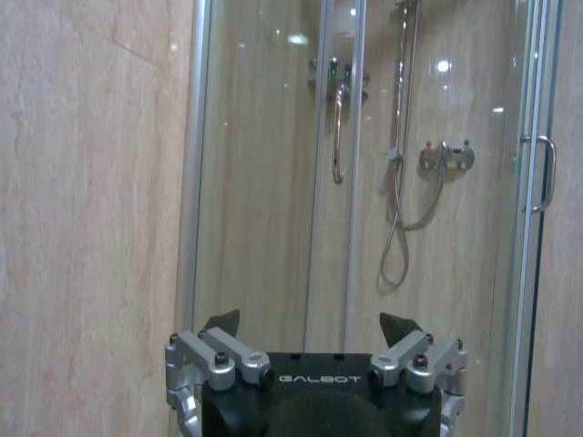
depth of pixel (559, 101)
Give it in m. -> 1.099 metres or so.
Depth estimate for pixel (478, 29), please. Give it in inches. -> I'd say 48.7 inches.
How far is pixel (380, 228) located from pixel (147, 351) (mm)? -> 1019 millimetres
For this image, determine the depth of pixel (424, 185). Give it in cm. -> Maybe 130.3 centimetres.
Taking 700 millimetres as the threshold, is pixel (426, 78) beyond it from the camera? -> yes
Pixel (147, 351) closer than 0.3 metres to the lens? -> no
